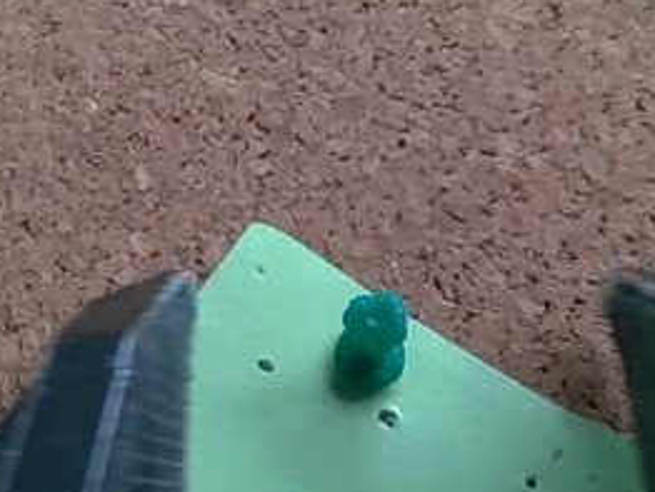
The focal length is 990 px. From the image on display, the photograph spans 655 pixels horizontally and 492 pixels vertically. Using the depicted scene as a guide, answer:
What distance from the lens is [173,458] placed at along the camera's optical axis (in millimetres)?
87

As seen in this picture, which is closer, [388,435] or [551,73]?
[388,435]

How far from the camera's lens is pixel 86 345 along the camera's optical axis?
81mm

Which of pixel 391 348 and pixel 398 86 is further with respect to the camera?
pixel 398 86

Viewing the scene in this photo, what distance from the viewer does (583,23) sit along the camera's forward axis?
13.0cm

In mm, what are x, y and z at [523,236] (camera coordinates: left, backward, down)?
(-22, -115, -1)

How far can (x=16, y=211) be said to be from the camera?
11.2 centimetres

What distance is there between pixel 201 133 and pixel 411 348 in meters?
0.037

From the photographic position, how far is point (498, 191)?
0.118 meters

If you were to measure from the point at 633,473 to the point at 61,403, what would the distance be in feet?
0.198

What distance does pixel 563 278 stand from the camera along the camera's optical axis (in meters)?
0.113

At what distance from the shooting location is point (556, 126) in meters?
0.123

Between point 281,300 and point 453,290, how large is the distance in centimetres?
1.9

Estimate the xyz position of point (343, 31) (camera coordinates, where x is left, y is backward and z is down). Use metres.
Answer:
(-0.002, -0.127, -0.028)

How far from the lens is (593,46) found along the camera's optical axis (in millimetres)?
129

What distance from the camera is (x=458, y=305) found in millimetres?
111

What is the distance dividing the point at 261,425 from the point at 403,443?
1.5cm

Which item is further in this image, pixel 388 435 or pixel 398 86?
pixel 398 86

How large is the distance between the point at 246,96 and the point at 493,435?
5.1cm

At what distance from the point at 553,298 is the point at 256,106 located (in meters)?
0.042

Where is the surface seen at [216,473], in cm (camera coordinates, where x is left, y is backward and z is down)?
(1.1, -10.0, 2.3)
